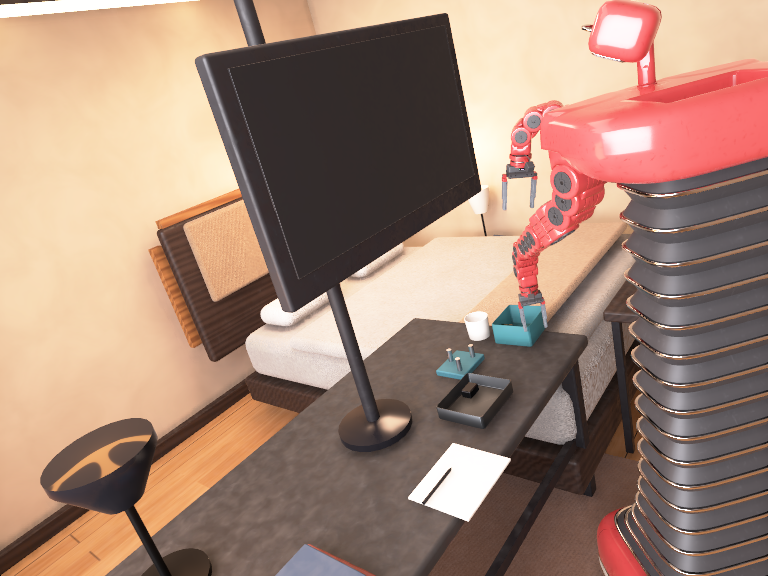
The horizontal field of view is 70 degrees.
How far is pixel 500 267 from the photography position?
129.63 inches

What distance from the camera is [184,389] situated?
3691mm

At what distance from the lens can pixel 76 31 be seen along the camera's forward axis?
10.123ft

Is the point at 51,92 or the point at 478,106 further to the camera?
the point at 478,106

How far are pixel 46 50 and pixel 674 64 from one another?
345.9 centimetres

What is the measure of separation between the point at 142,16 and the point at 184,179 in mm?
1002

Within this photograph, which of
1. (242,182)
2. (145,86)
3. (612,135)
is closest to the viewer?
(612,135)

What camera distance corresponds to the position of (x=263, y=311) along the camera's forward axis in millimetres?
3489

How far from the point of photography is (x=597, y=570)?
201.6 centimetres

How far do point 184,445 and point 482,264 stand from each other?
2258mm

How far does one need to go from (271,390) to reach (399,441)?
182.1cm

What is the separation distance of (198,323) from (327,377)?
1050 mm

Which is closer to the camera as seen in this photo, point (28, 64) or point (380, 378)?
point (380, 378)

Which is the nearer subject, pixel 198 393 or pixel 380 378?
pixel 380 378

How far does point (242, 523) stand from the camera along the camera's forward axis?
1.633 meters

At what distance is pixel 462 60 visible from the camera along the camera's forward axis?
3779 millimetres

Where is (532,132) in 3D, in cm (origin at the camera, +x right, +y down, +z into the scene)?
(45.5, -47.7, 167.2)

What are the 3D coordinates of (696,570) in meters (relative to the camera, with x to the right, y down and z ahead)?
(0.844, 0.763, 1.474)

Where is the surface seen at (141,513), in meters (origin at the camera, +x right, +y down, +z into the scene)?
(-1.347, 1.253, 3.031)

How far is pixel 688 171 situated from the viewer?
1.056m

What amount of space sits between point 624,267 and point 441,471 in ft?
5.865

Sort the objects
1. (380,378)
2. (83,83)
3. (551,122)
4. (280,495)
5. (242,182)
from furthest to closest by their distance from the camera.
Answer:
(83,83), (380,378), (280,495), (242,182), (551,122)

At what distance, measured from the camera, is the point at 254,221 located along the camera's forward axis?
137.6 centimetres
